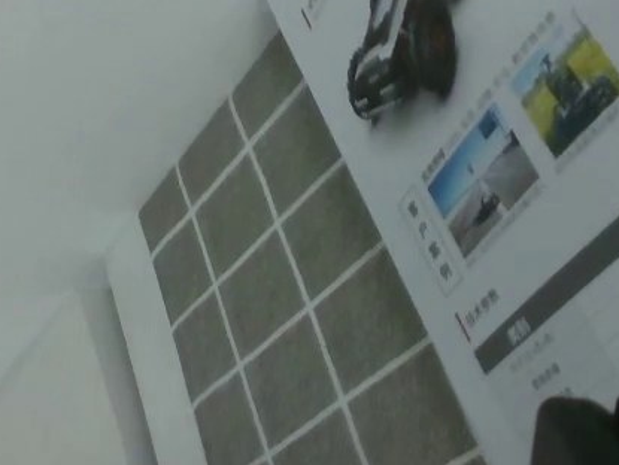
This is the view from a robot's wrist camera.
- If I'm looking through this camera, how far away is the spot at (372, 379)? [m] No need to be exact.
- 0.35 m.
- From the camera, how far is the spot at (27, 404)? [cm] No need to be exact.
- 57 cm.
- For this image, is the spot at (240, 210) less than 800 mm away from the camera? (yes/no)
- Yes.
